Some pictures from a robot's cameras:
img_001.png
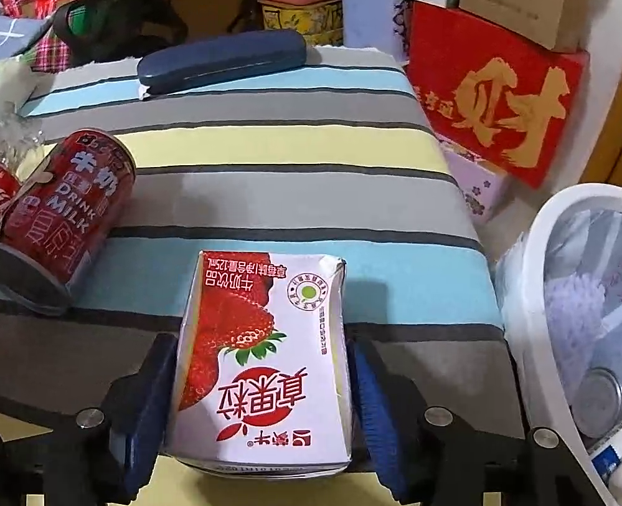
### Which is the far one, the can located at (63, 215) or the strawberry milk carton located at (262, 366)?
the can

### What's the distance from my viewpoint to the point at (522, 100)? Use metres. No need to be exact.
0.65 metres

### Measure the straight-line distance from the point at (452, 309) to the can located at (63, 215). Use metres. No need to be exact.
0.16 metres

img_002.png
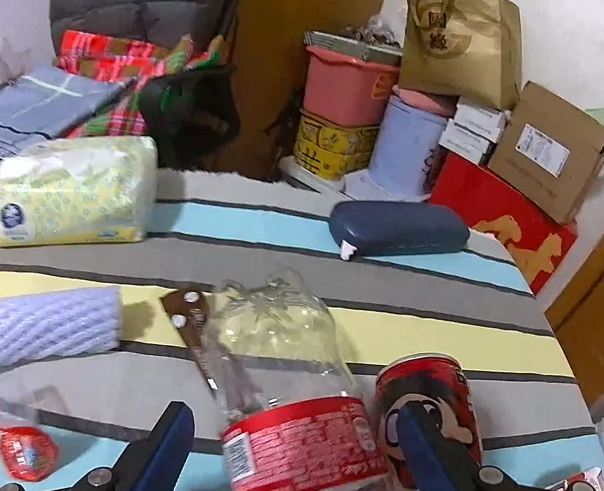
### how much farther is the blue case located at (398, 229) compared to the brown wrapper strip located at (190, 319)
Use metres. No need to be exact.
0.10 metres

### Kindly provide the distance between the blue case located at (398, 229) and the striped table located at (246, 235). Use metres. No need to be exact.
0.12 metres

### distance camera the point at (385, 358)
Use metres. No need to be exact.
0.20 metres

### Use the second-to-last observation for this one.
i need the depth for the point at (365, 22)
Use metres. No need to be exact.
0.79 metres

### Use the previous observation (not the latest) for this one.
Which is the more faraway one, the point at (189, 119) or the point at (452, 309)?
the point at (189, 119)

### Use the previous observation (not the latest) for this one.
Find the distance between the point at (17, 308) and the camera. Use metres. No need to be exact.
0.14 metres

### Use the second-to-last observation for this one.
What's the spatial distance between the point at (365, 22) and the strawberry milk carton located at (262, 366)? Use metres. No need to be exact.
0.91 metres

